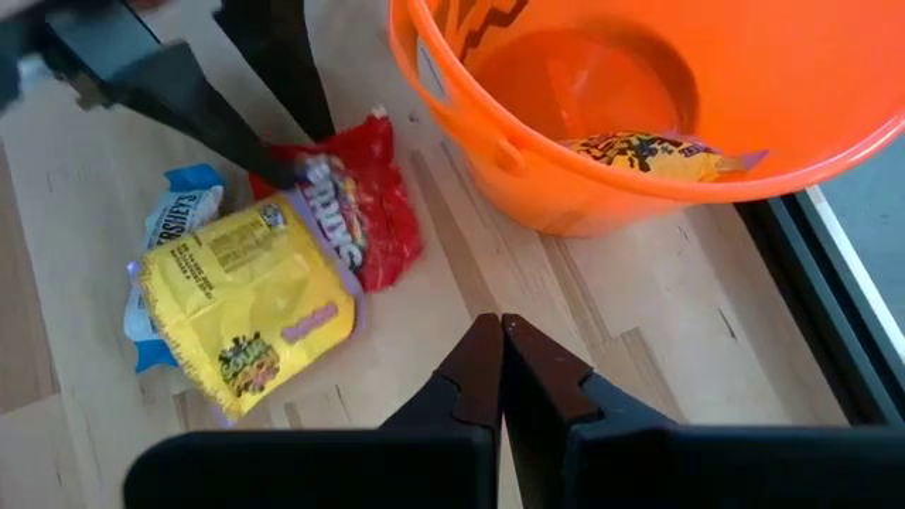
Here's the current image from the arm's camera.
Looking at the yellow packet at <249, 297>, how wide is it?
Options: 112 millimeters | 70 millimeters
70 millimeters
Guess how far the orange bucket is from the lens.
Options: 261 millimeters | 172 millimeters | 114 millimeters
172 millimeters
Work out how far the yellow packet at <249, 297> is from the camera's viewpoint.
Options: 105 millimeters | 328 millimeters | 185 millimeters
185 millimeters
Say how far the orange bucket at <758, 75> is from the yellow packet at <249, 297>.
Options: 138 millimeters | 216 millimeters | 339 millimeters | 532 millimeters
216 millimeters
